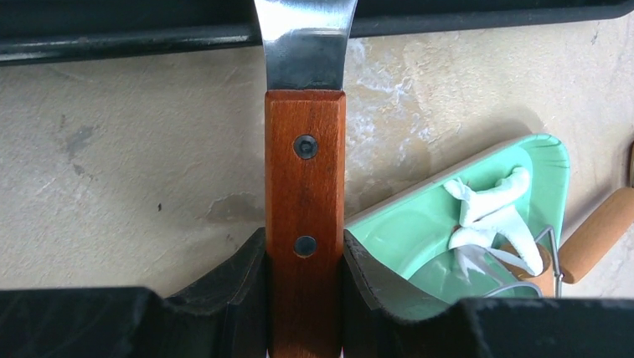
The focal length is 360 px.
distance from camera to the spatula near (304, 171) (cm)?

10.3 centimeters.

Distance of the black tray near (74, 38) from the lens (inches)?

3.5 inches.

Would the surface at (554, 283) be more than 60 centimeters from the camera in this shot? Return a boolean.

False

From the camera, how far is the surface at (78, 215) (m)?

0.125 meters.

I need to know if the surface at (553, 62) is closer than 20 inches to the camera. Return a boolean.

True

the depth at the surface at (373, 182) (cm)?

18.0 centimeters.

